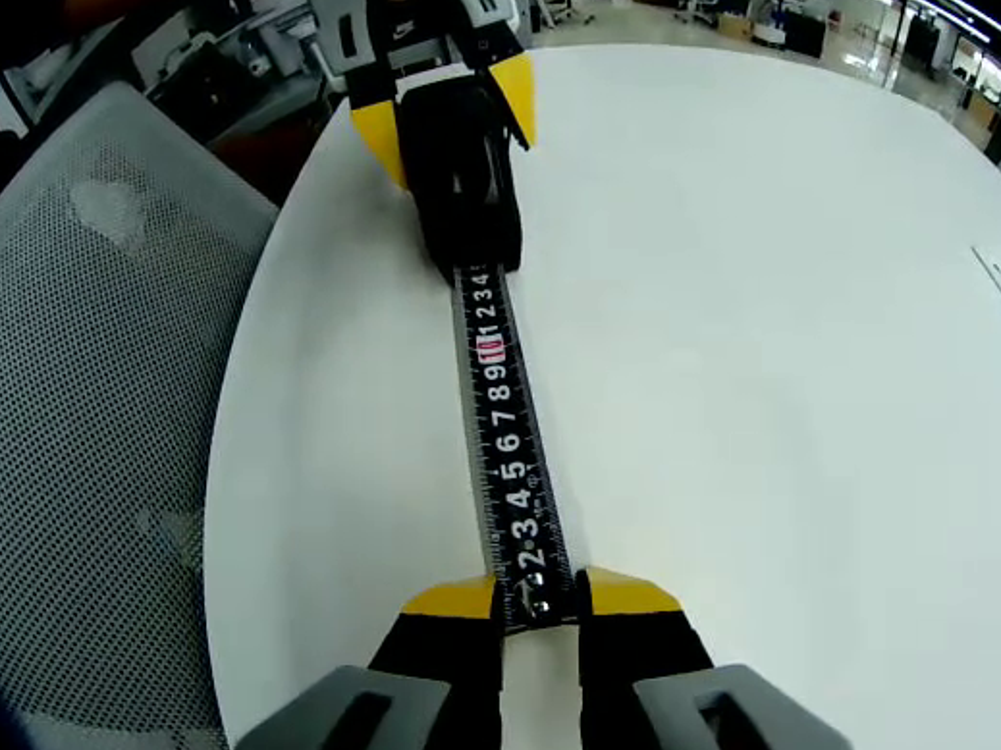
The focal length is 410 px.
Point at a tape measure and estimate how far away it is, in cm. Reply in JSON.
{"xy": [521, 527], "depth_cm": 12.7}
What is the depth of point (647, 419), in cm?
15.2
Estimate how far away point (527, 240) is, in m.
0.205
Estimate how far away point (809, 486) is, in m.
0.130
